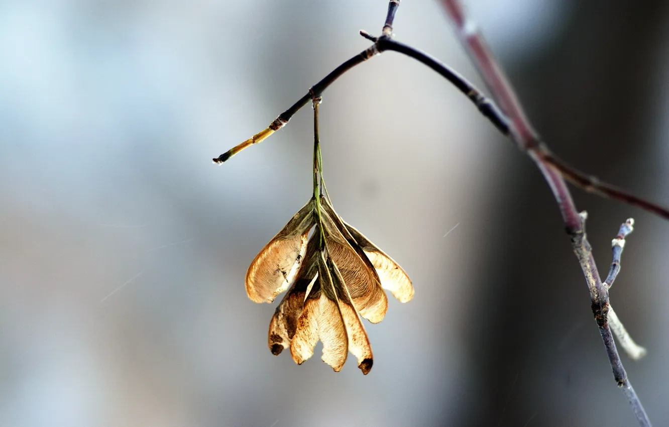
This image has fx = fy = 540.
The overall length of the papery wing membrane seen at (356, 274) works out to 3.0cm.
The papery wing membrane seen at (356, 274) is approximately 0.8cm in width.
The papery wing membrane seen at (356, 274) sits 13.2cm from the camera.
